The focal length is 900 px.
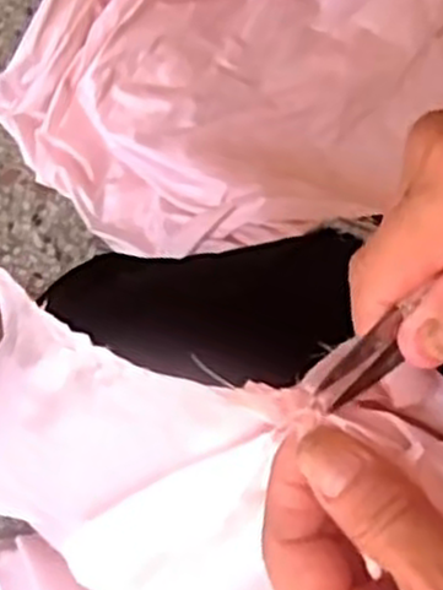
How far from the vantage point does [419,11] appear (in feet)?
2.983

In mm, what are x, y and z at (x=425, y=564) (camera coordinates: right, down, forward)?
(53, 71, 260)

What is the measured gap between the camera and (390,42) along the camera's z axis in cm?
90.4

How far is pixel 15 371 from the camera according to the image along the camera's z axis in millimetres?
376

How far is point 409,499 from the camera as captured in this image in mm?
272

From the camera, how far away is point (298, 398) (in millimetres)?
293

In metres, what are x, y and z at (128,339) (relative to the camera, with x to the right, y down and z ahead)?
(-0.034, 0.015, 0.326)

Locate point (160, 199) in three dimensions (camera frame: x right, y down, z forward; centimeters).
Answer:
(-5.7, -8.9, 82.5)

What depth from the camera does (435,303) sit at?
0.276 meters

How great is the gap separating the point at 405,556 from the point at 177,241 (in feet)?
1.851

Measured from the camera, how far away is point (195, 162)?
31.80 inches

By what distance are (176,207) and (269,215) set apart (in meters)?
0.092

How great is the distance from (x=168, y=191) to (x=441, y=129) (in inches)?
22.39

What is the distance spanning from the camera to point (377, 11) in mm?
895

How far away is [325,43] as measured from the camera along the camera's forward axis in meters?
0.887
